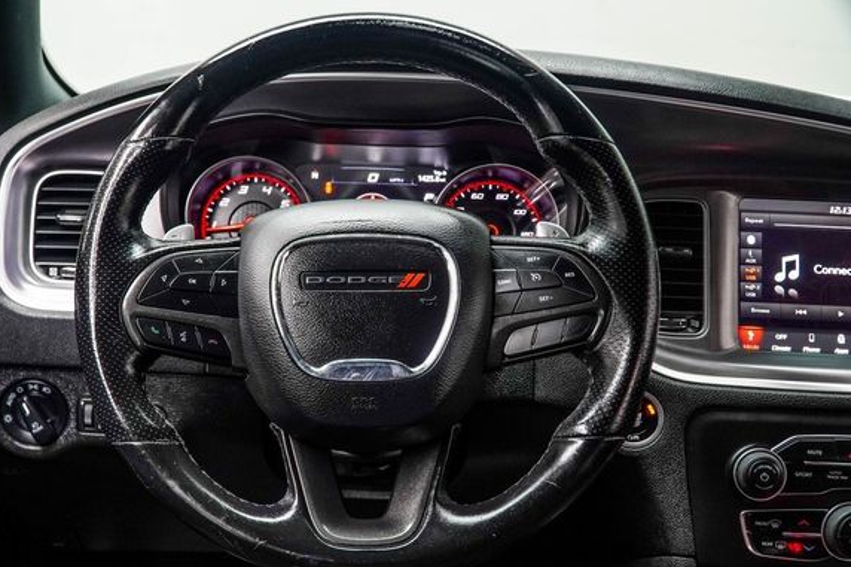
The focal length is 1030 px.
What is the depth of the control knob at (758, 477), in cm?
83.8
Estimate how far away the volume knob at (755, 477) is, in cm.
83.8
